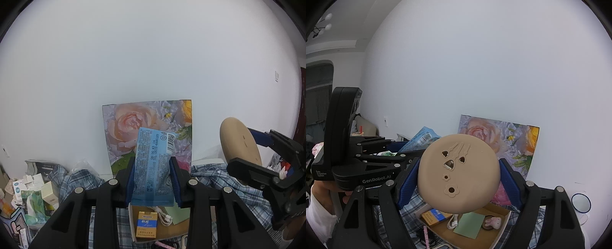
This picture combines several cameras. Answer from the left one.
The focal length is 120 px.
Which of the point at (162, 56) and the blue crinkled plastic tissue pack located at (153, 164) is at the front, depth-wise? the blue crinkled plastic tissue pack located at (153, 164)
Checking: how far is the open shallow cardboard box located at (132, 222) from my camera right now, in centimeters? 24.0 centimeters
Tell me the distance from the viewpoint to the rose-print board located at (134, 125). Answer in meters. 0.373 meters
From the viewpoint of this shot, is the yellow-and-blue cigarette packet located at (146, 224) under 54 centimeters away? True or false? true
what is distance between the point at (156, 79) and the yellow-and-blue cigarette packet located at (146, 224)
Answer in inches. 17.3 inches
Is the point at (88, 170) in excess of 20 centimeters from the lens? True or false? true
